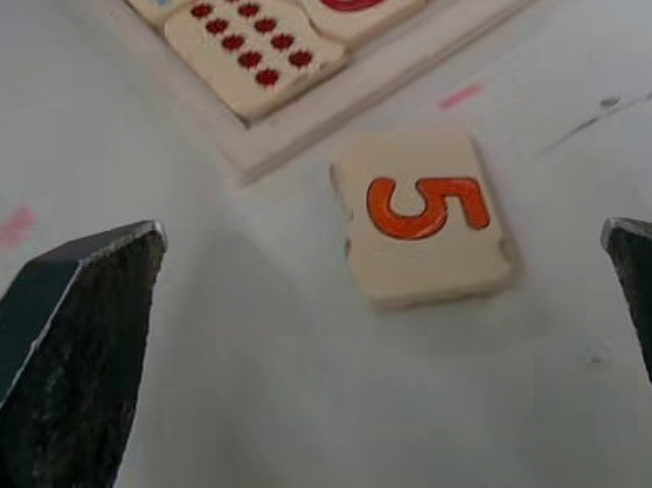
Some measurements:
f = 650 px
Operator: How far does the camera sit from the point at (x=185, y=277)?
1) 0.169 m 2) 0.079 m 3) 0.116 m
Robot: 3
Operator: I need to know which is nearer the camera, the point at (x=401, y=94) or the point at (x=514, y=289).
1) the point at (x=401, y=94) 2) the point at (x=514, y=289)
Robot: 2
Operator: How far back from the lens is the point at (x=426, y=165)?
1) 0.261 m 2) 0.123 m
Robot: 2
